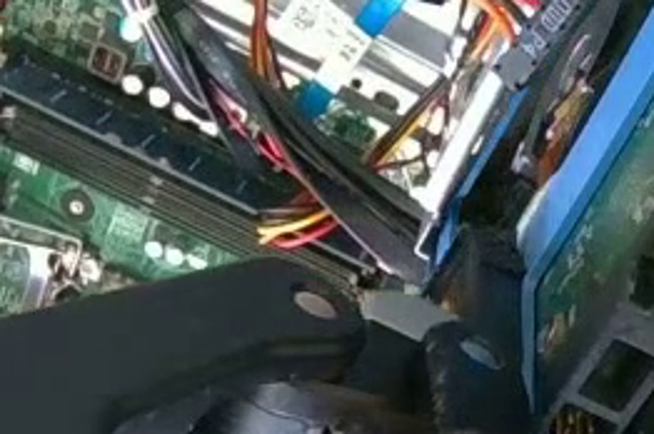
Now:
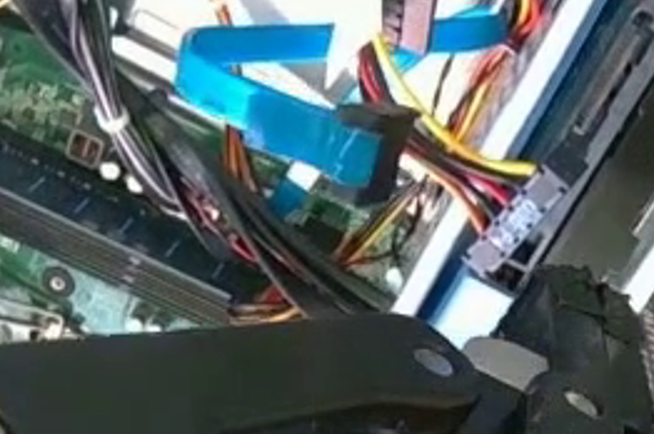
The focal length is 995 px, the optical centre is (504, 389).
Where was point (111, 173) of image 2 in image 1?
[133, 87]
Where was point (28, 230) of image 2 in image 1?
[48, 150]
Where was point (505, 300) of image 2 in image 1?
hidden
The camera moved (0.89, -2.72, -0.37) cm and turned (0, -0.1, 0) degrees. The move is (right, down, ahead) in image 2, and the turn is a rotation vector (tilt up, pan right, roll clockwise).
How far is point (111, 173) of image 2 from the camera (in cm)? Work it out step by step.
Same point in image 1: (133, 87)
Lens distortion: small
With the camera's turn undone = (133, 87) rotated by (0, 0.1, 0) degrees = (135, 87)
Shift in y = 87 - 173 = -86 px
Pixels from centre = 87 - 389 = -302 px
Depth = (focal length * move down - pixels from centre * move ahead) / shift = (995 * (-2.72) - (-302) * (-0.37)) / (-86) = (-2706.4 - 111.74) / (-86) = -2818.14 / (-86) = 32.8 cm
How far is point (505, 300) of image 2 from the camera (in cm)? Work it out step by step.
Same point in image 1: hidden, so can't triangulate
Depth: about 19.9 cm
